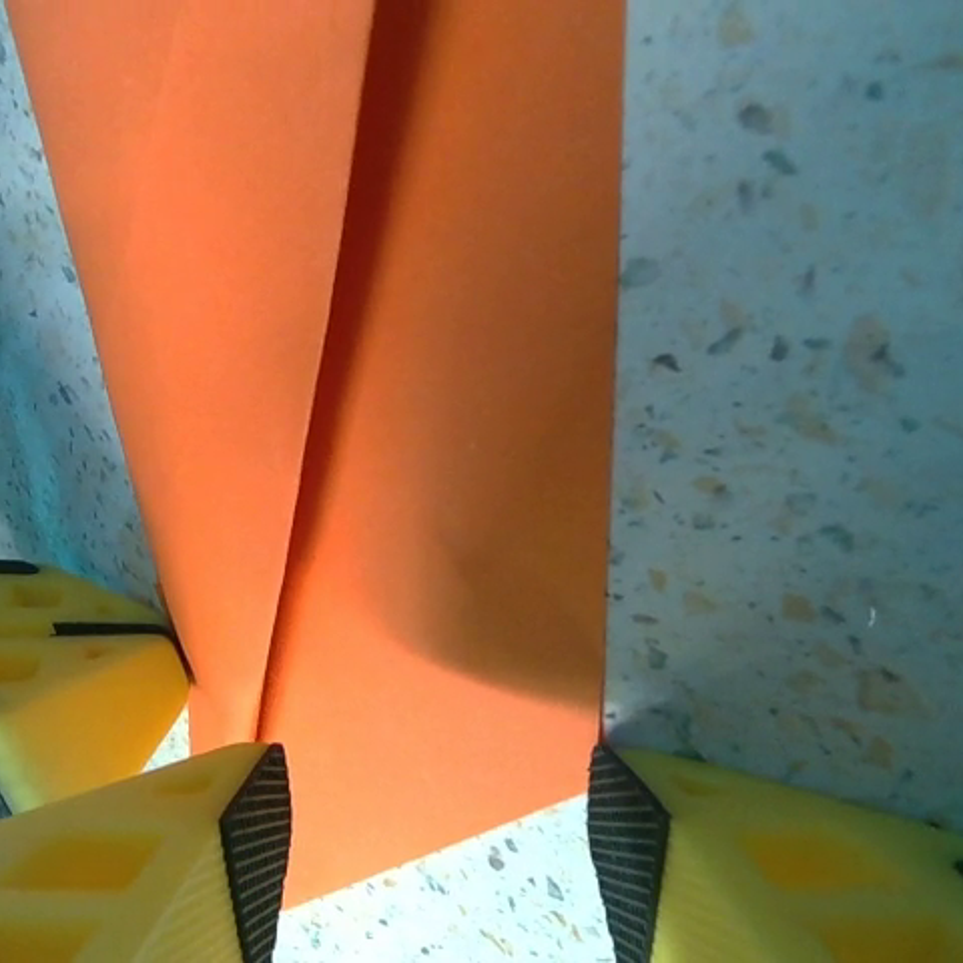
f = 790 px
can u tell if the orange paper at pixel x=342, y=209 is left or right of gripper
Left
